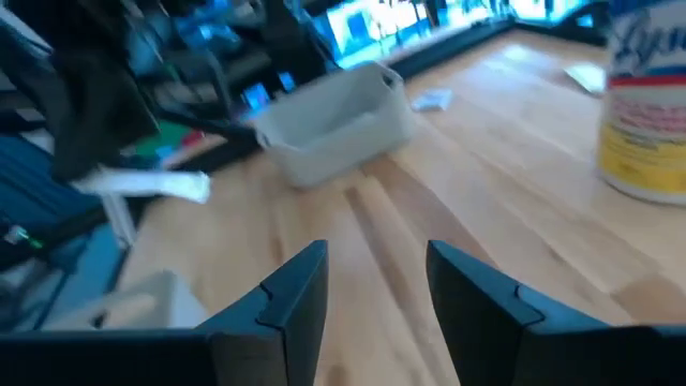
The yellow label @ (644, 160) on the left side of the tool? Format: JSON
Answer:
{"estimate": false}
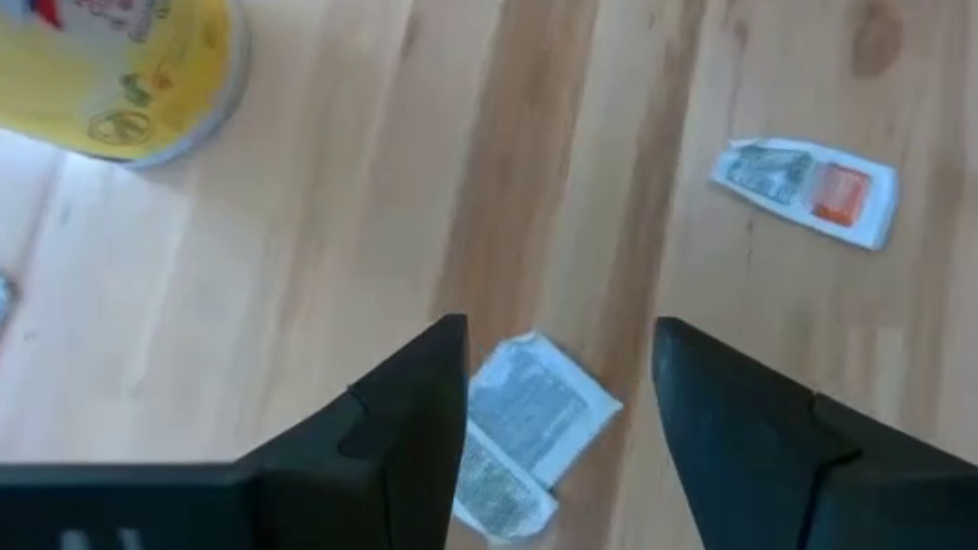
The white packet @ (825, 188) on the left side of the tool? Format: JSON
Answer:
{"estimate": false}
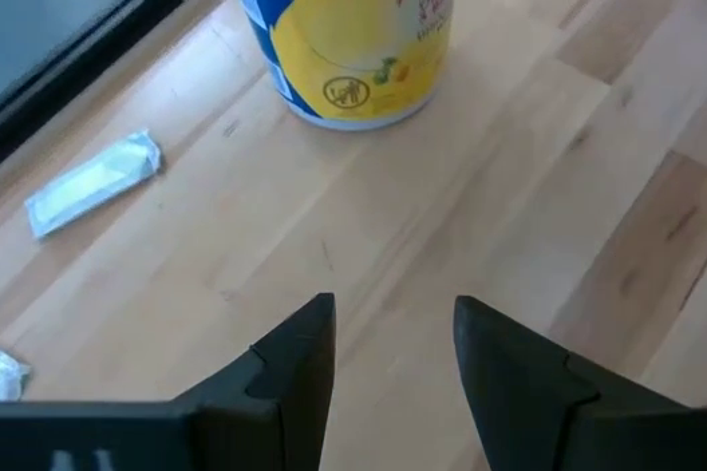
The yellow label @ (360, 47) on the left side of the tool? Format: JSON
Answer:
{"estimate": true}
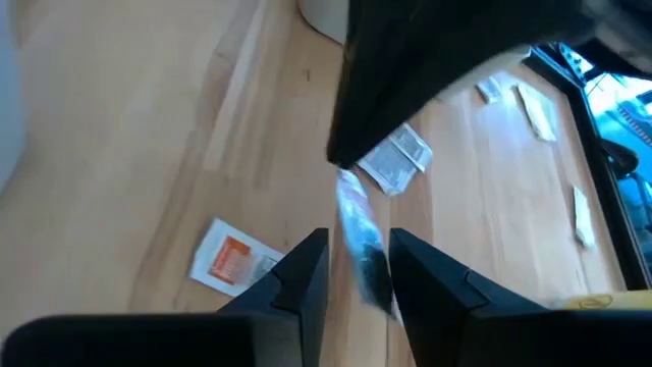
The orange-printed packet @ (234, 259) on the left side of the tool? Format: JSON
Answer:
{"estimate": true}
